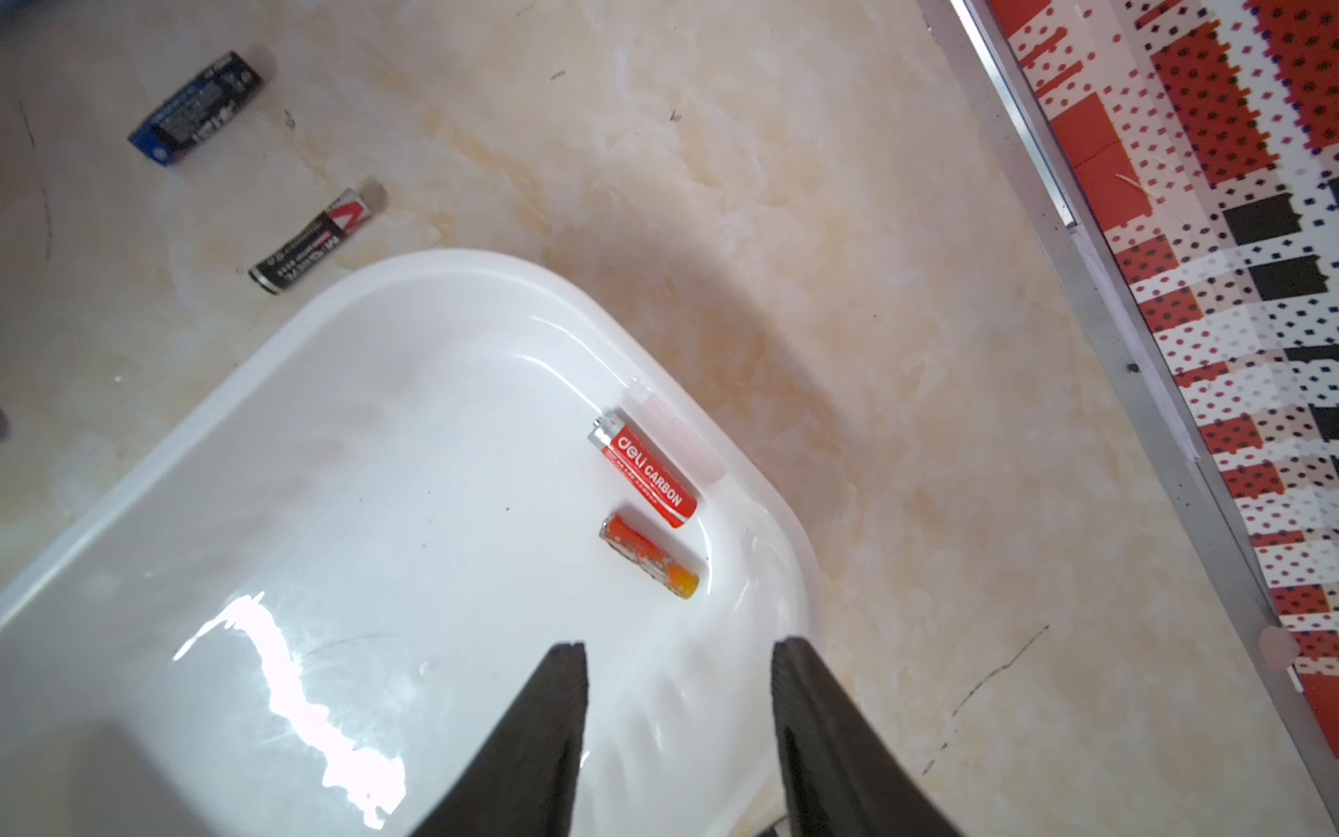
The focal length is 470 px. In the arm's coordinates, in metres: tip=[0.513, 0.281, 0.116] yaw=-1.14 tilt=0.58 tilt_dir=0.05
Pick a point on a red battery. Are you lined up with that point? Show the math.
Red battery: pixel (625, 448)
Spot straight below the gripper: (621, 566)
Offset right in the image ≈ -0.001 m
Offset up in the image ≈ 0.043 m
Image right, in the arm's axes = (cos(yaw), sin(yaw)) = (cos(-1.14), sin(-1.14)) = (0.418, -0.909)
Image up, in the arm's axes = (-sin(yaw), cos(yaw)) = (0.909, 0.418)
Move = offset right · image right + offset up · image up = -0.001 · (0.418, -0.909) + 0.043 · (0.909, 0.418) = (0.039, 0.019) m
Goal = tip + move = (0.513, 0.281) + (0.039, 0.019) = (0.552, 0.300) m
Distance to move = √(0.039² + 0.019²) = 0.043 m
Lined up (within 0.02 m)? 0.043 ≥ 0.02, so no
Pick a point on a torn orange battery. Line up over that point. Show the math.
Torn orange battery: pixel (621, 536)
Spot straight below the gripper: (621, 566)
Offset right in the image ≈ -0.001 m
Offset up in the image ≈ 0.012 m
Image right, in the arm's axes = (cos(yaw), sin(yaw)) = (cos(-1.14), sin(-1.14)) = (0.418, -0.909)
Image up, in the arm's axes = (-sin(yaw), cos(yaw)) = (0.909, 0.418)
Move = offset right · image right + offset up · image up = -0.001 · (0.418, -0.909) + 0.012 · (0.909, 0.418) = (0.010, 0.006) m
Goal = tip + move = (0.513, 0.281) + (0.010, 0.006) = (0.523, 0.287) m
Distance to move = √(0.010² + 0.006²) = 0.012 m
Already lined up (within 0.02 m)? 0.012 < 0.02, so yes
